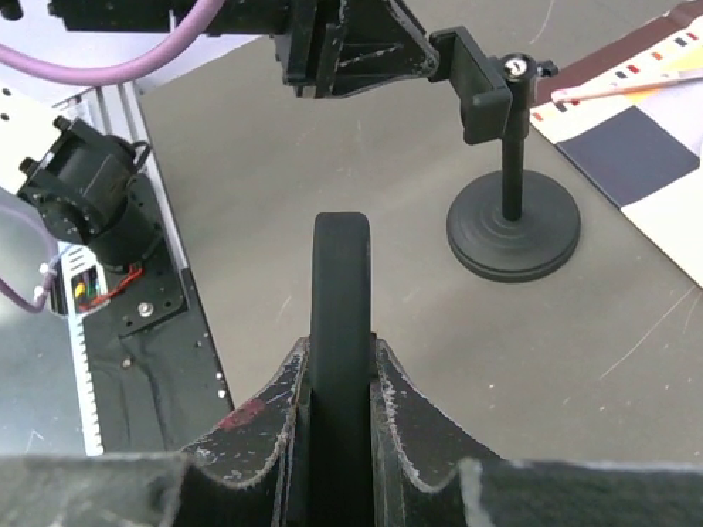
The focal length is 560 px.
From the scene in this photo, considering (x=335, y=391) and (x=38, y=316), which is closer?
(x=335, y=391)

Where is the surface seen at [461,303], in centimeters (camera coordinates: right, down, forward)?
(9.1, 3.4, 45.9)

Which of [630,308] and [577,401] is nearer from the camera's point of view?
[577,401]

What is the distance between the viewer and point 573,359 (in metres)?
0.413

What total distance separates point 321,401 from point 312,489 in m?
0.017

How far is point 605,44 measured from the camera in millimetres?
573

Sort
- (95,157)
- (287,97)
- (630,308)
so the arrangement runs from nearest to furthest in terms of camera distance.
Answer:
1. (630,308)
2. (95,157)
3. (287,97)

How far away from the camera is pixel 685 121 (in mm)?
500

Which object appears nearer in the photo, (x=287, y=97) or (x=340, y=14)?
(x=340, y=14)

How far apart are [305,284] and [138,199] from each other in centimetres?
23.1

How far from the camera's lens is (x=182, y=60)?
0.769 meters

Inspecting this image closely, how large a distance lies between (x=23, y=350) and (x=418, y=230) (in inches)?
15.70

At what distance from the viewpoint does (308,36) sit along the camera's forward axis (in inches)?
10.86

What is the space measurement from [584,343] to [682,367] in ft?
0.221

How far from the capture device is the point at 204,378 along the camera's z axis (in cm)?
47.7

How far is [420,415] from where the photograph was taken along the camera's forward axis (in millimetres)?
93

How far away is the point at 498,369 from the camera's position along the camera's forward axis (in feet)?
1.386

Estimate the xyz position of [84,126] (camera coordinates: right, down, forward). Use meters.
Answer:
(-0.220, -0.113, 0.460)

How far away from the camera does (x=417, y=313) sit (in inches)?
18.24

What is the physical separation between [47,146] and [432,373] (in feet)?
1.157

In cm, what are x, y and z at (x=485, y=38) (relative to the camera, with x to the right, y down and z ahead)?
(15.0, -25.2, 62.2)

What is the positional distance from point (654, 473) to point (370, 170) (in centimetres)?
53.6

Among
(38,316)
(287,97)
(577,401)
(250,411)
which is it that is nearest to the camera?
(250,411)
